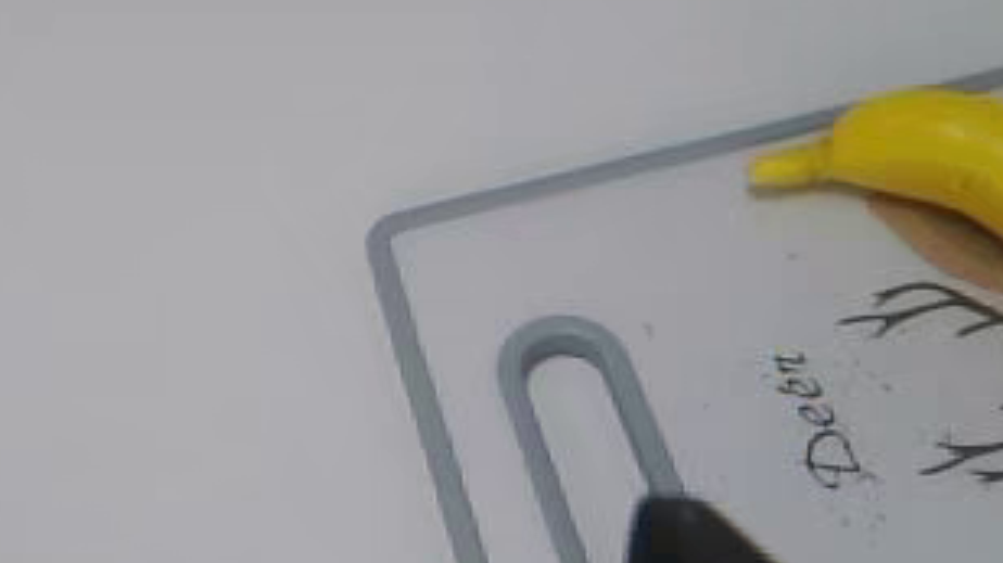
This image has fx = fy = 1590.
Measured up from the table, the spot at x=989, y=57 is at zero centimetres.
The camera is forty-two centimetres above the table.
